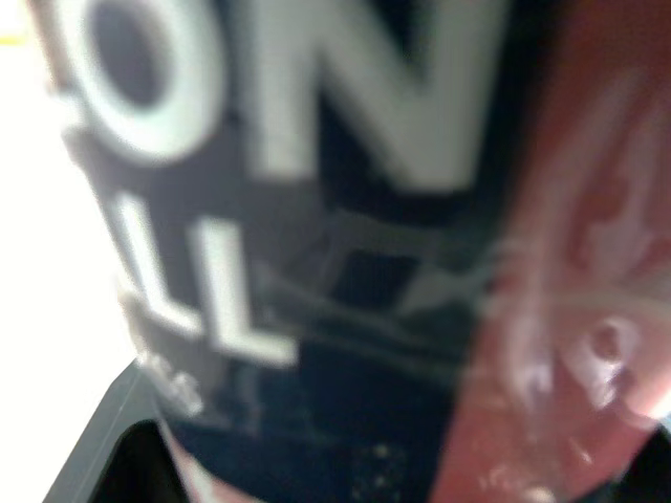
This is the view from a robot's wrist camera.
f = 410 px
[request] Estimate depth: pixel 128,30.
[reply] 36 mm.
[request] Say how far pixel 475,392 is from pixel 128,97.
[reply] 49 mm.
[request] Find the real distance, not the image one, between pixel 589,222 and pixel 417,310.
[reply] 21 mm.
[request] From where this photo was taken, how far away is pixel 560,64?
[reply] 36 mm.
